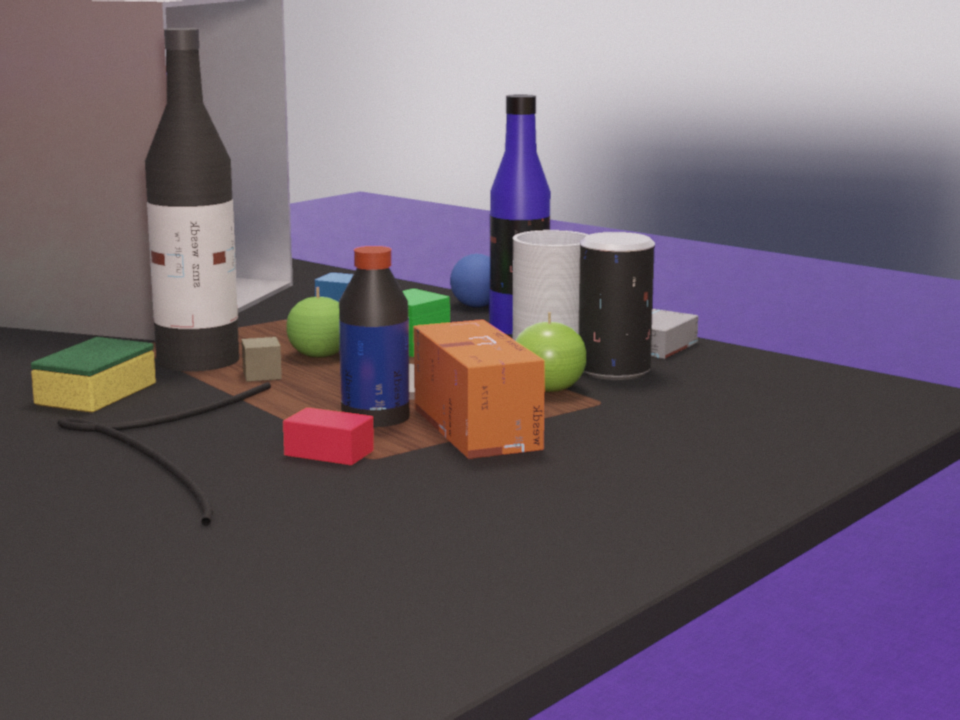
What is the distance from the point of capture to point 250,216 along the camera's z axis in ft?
5.59

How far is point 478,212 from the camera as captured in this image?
280.89 inches

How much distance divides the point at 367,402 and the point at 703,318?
4043 mm

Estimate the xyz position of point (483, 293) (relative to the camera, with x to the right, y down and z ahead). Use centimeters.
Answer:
(0.4, -6.9, 158.9)

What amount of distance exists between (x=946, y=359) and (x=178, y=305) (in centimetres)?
371.9

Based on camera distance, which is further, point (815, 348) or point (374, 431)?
point (815, 348)

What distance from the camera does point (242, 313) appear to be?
159.0 centimetres

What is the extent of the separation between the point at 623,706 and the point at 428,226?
4409mm

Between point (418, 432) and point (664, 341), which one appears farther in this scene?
point (664, 341)

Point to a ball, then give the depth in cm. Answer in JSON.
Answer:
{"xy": [472, 280], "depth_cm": 158.4}

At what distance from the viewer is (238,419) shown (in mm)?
1243

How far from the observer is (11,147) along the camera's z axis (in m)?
1.48

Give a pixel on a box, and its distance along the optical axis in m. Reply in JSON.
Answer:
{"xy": [479, 388], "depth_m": 1.137}

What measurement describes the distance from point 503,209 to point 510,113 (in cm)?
9.2

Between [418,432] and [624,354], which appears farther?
[624,354]

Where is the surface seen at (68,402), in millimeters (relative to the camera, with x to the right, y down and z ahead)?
(-341, 35, 1264)

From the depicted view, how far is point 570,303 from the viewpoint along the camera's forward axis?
1.38 meters

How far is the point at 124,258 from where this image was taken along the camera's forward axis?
1.47m

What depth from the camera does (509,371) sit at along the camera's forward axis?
44.95 inches
